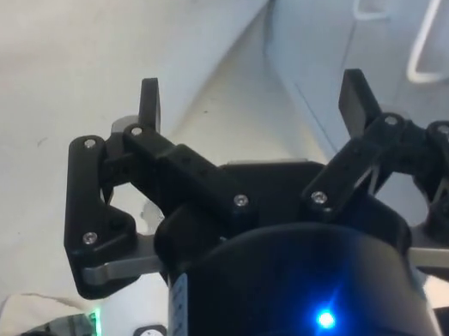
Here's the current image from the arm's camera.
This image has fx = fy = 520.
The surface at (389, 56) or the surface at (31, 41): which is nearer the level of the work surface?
The surface at (31, 41) is lower.
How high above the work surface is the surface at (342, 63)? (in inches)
Its height is 6.6 inches.
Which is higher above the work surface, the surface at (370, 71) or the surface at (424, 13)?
The surface at (424, 13) is higher.
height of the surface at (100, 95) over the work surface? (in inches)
Its height is 0.0 inches.
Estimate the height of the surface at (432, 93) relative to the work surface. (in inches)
Its height is 10.8 inches.
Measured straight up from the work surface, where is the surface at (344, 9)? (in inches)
It's 6.0 inches up.
